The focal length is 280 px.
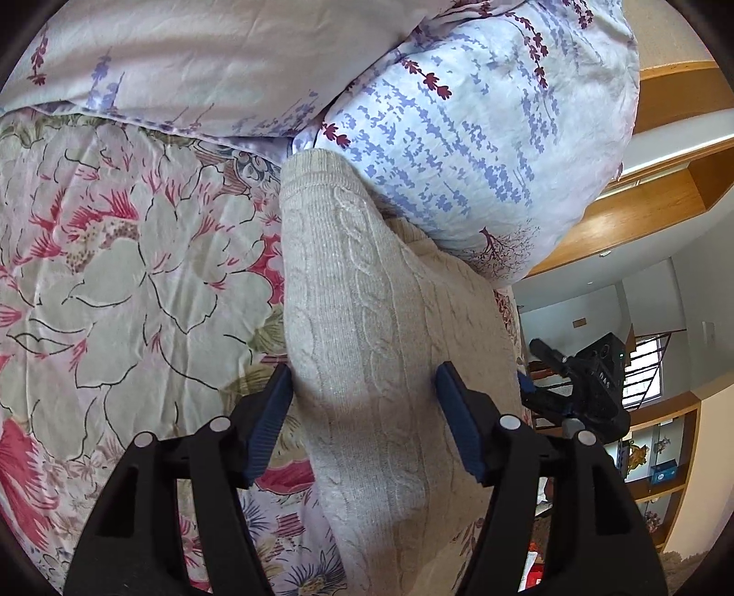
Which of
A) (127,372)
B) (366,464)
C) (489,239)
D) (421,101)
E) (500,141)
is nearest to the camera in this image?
(127,372)

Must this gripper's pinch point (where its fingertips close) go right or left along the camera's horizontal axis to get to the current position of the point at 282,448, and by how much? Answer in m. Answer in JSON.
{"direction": "left", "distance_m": 0.038}

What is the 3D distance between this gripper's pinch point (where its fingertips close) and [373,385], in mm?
27

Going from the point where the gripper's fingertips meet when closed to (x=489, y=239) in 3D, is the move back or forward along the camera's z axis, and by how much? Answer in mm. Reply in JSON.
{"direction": "forward", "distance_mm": 108}

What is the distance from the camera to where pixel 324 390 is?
103 millimetres

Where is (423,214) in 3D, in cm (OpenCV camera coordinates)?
(4.1, -6.1, 19.3)

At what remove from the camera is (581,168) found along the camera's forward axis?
7.86 inches

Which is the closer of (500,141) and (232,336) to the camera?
(232,336)

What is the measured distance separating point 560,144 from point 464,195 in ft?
0.364

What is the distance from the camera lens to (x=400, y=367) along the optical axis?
0.110m

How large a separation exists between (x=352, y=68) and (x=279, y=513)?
0.743ft

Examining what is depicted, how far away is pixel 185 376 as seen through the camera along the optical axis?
0.090 m

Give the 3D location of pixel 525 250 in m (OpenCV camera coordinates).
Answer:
(0.179, -0.056, 0.275)

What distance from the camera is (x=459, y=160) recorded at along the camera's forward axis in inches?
6.28

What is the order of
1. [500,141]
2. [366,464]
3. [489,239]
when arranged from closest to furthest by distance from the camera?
[366,464] < [500,141] < [489,239]

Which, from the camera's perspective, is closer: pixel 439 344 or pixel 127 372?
pixel 127 372

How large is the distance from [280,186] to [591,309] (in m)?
4.265

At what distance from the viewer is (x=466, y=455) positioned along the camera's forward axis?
0.075 m

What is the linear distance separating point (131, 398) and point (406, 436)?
4.13 inches

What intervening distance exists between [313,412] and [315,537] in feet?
0.253

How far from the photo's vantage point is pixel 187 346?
9.3 cm

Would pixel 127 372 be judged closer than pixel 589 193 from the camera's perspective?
Yes

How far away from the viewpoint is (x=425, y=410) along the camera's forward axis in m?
0.109

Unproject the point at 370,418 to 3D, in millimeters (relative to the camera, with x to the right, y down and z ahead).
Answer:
(2, 45, 101)

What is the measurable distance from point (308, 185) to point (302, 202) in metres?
0.011

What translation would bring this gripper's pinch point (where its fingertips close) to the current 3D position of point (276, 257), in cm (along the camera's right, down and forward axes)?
(-4.6, -5.7, 0.9)

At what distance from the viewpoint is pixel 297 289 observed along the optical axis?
0.382 feet
